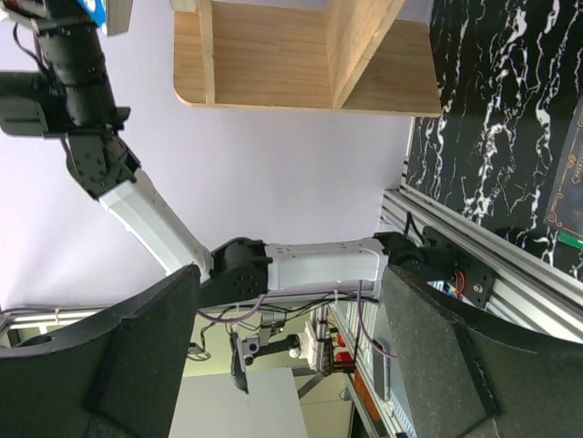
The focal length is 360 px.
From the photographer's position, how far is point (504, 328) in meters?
0.080

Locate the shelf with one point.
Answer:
(273, 55)

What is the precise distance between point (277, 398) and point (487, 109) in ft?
8.661

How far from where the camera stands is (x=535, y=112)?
464mm

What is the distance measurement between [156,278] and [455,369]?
89.7 centimetres

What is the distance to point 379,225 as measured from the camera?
94.1 cm

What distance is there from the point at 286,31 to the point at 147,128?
34.2 cm

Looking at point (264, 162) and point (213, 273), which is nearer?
point (213, 273)

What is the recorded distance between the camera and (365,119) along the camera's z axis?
2.702 ft

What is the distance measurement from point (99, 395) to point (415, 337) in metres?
0.085

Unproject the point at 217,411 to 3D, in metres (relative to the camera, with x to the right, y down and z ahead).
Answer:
(-0.552, 1.331, 2.509)

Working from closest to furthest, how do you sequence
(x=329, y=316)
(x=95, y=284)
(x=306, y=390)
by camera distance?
(x=95, y=284)
(x=329, y=316)
(x=306, y=390)

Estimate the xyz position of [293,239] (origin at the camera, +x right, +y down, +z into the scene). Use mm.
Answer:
(-3, 42, 912)

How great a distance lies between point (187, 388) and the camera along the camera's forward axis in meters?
2.642

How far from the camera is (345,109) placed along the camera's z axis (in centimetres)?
62.1

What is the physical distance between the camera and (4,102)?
382 millimetres

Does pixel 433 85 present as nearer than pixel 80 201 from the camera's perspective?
Yes

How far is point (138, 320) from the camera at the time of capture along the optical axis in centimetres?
8.9
